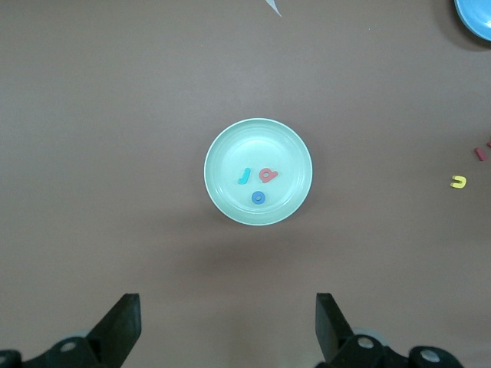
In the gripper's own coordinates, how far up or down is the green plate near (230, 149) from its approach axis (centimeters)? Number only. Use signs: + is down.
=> -9.7
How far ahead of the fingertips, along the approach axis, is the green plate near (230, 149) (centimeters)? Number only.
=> 39.9
